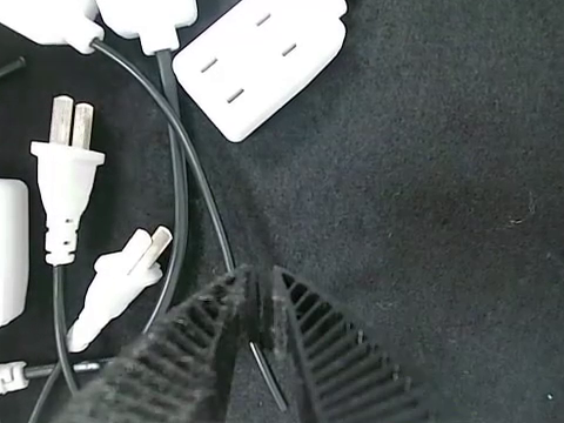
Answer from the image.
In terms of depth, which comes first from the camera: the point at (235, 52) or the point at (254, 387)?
The point at (235, 52).
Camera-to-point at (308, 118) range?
Around 17.7 cm.
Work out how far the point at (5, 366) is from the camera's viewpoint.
Around 18.6 cm.
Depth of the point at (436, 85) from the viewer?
Around 17.2 cm.
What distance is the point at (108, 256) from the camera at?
Around 17.6 cm.
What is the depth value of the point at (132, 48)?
Around 17.9 cm.
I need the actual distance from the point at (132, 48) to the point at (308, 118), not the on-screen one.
Around 6.3 cm.
